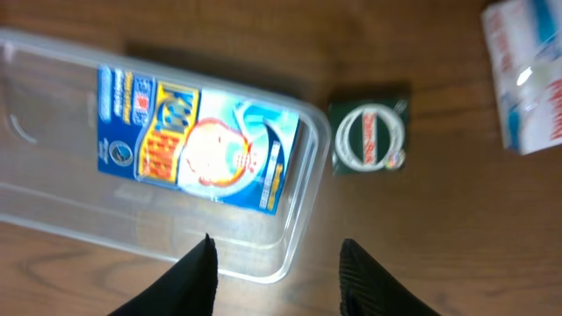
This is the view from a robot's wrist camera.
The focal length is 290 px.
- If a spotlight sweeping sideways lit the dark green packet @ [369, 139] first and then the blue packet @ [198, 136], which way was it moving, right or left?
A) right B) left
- B
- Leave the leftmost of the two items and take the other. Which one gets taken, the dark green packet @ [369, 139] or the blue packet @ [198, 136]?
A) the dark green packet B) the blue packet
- A
